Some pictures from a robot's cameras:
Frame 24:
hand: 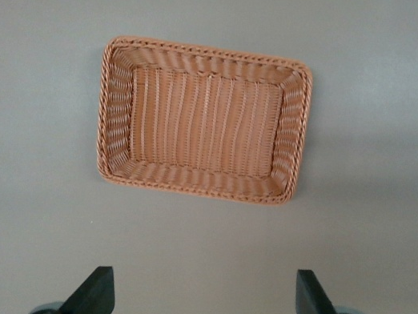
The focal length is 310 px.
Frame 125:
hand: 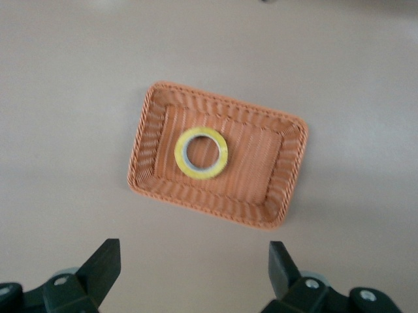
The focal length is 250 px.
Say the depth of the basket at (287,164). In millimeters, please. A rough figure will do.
541 mm

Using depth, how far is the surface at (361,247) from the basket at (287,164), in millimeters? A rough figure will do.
273 mm

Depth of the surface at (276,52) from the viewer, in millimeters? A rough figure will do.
564 mm

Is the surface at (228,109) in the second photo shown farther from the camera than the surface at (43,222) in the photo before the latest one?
no

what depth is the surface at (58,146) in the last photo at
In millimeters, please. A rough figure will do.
612 mm

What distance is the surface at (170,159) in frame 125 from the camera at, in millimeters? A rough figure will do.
595 mm

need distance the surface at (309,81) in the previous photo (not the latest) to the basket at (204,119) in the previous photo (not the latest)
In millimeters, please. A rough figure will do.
196 mm

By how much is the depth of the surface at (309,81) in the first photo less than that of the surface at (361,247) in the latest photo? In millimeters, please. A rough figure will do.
82 mm

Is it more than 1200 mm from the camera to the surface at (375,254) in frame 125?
no

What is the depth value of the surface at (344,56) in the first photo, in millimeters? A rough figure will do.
553 mm

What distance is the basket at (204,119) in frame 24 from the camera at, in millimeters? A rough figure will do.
580 mm

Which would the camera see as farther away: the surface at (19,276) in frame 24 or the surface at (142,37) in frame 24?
the surface at (19,276) in frame 24

